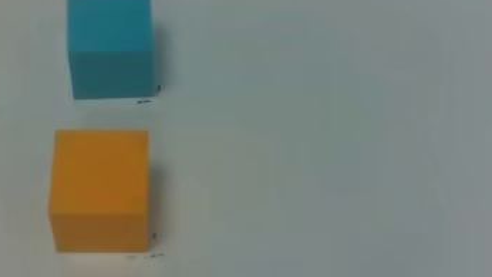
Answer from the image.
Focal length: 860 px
1. Which way should the gripper drift, left or right, to bump into the orange cube @ [100, 183]?
Left.
2. With y measured upward from the image's bottom edge, which of the orange cube @ [100, 183] or the matte blue cube @ [108, 19] comes first when sorting by y ascending?
The orange cube.
